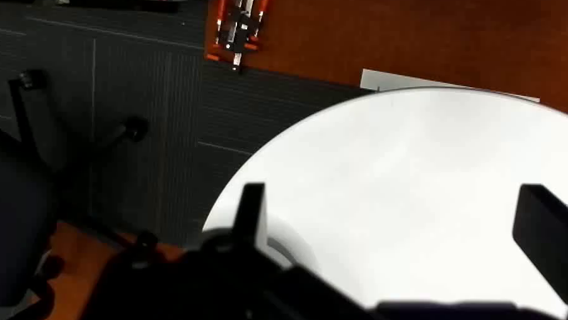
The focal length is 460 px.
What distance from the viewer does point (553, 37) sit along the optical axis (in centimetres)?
107.8

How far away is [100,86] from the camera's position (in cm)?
141.6

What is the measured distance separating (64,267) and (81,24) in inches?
30.50

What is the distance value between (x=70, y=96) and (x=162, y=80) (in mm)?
330

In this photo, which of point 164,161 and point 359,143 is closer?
point 359,143

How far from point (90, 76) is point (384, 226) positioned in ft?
3.896

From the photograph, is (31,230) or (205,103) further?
(205,103)

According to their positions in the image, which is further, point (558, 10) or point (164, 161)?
point (164, 161)

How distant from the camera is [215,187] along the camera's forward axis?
138.9cm

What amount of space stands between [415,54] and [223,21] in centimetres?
51.9

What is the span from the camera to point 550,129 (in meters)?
0.437

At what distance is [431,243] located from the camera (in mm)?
503

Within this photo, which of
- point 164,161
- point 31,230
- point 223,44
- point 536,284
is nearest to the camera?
point 536,284

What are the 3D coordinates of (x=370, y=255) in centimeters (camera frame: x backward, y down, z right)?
(-52.6, 10.9, 9.9)

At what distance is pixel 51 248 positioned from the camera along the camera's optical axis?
5.027 feet

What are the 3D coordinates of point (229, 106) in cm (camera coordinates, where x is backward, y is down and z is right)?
(-131.3, -15.2, -15.5)

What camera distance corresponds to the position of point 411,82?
1.187m

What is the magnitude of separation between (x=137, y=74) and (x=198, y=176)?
348mm

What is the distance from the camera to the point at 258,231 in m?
0.131

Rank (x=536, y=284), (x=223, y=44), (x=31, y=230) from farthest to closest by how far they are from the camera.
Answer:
(x=223, y=44), (x=31, y=230), (x=536, y=284)

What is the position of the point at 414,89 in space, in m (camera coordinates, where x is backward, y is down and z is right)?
(-0.463, -0.072, 0.133)

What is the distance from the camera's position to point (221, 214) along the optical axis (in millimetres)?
549

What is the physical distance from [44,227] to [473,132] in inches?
37.08
